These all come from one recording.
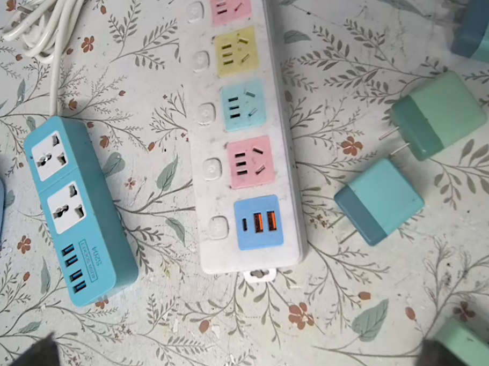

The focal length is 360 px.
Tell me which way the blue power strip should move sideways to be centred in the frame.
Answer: right
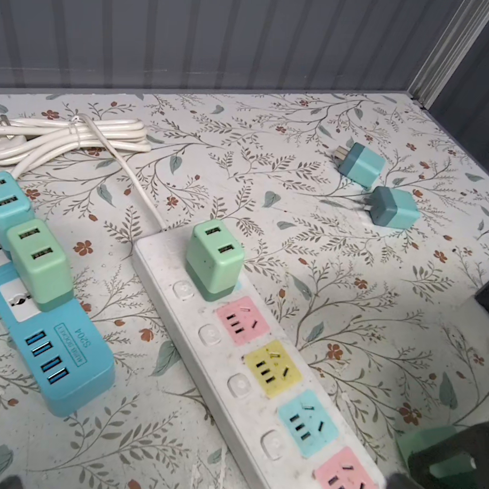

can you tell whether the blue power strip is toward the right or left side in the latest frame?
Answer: left
